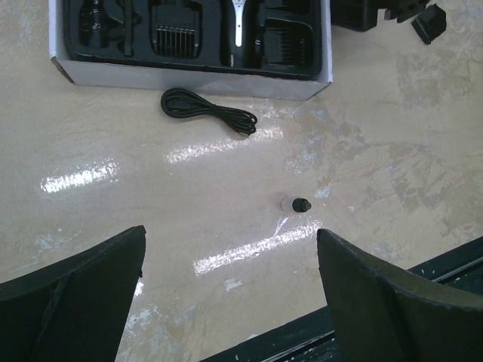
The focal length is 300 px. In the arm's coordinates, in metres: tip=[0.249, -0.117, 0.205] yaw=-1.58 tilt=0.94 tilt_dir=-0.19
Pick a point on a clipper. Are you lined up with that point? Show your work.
Clipper: at (235, 26)
Spot straight below the gripper: (196, 216)
Error right in the image ≈ 0.033 m
Error up in the image ≈ 0.200 m
Image right, in the arm's axes = (cos(yaw), sin(yaw)) = (cos(-1.58), sin(-1.58)) = (-0.009, -1.000)
Image up, in the arm's axes = (-sin(yaw), cos(yaw)) = (1.000, -0.009)
Move = error right × image right + error up × image up = 0.033 × (-0.009, -1.000) + 0.200 × (1.000, -0.009) = (0.200, -0.035) m
Target = tip + move = (0.249, -0.117) + (0.200, -0.035) = (0.449, -0.152) m
Length of the move = √(0.200² + (-0.035)²) = 0.203 m
Lined up (within 0.02 m)? 0.203 ≥ 0.02, so no
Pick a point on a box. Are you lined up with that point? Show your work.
Box: at (195, 80)
Spot straight below the gripper: (196, 216)
Error right in the image ≈ -0.006 m
Error up in the image ≈ 0.144 m
Image right, in the arm's axes = (cos(yaw), sin(yaw)) = (cos(-1.58), sin(-1.58)) = (-0.009, -1.000)
Image up, in the arm's axes = (-sin(yaw), cos(yaw)) = (1.000, -0.009)
Move = error right × image right + error up × image up = -0.006 × (-0.009, -1.000) + 0.144 × (1.000, -0.009) = (0.144, 0.005) m
Target = tip + move = (0.249, -0.117) + (0.144, 0.005) = (0.393, -0.112) m
Length of the move = √(0.144² + 0.005²) = 0.144 m
Lined up (within 0.02 m)? 0.144 ≥ 0.02, so no
